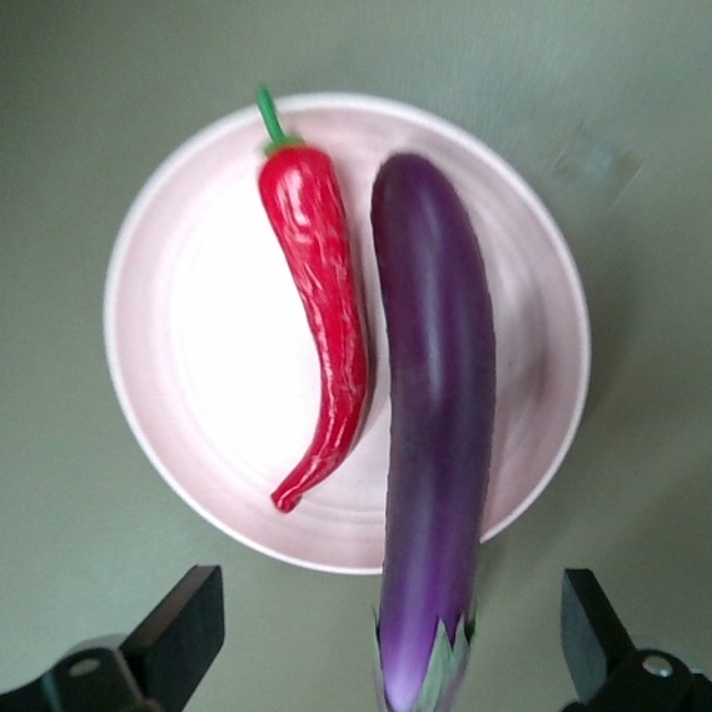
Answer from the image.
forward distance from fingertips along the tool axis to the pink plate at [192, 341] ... 96mm
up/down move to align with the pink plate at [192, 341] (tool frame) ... 63mm up
